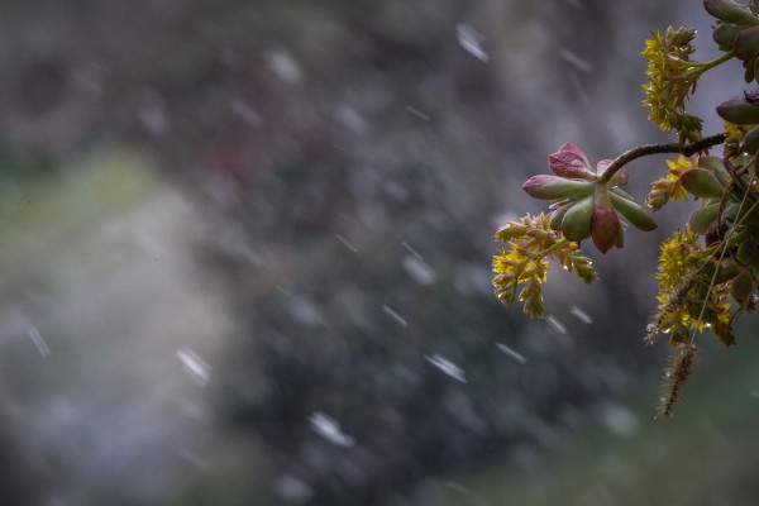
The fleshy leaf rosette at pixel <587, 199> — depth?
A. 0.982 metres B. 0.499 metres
B
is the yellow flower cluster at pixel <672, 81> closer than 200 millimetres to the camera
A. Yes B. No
B
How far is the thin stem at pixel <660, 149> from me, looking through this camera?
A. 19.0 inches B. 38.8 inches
A
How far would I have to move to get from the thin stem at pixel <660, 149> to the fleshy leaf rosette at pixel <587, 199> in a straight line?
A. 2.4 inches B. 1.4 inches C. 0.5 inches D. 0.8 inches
B
